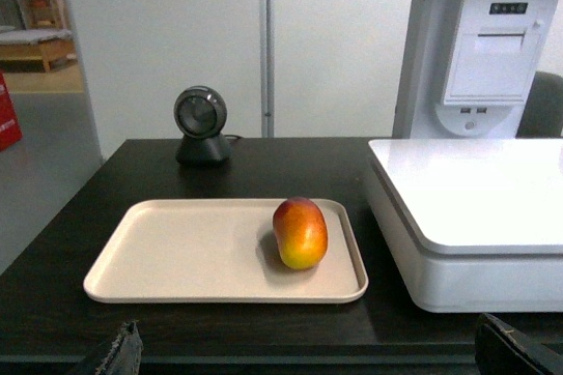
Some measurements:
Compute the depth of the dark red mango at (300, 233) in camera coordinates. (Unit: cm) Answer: about 45 cm
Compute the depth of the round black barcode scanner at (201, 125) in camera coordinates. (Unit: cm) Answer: about 72 cm
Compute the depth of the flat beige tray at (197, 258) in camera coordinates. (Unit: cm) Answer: about 49 cm
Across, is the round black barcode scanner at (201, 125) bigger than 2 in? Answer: yep
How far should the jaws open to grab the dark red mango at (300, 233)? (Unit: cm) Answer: about 6 cm
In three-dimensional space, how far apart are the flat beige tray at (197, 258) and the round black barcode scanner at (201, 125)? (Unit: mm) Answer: about 320 mm
